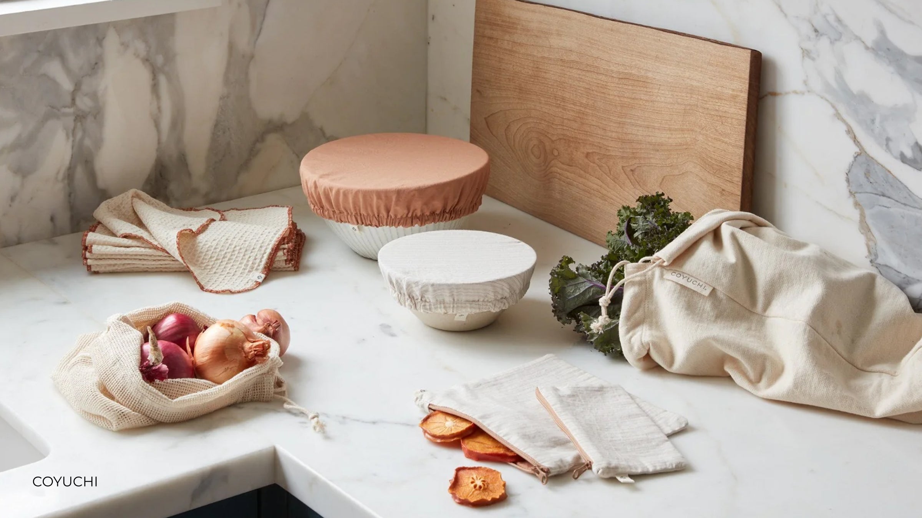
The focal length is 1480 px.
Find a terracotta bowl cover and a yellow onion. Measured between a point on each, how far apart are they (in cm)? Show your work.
Terracotta bowl cover: pixel (395, 179), depth ~ 188.7 cm
Yellow onion: pixel (227, 351), depth ~ 156.4 cm
Offset across the image ~ 25.8 cm
Depth offset = 188.7 - 156.4 = 32.3 cm
Straight-line distance = sqrt(offset across the image**2 + depth offset**2) = sqrt(25.8**2 + 32.3**2) = 41.3 cm
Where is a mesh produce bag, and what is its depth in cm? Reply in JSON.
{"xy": [155, 402], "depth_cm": 150.4}
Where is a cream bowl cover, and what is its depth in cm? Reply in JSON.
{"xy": [457, 271], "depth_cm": 169.6}
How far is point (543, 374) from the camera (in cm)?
162.5
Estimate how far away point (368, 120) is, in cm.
229.0
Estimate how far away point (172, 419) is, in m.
1.527
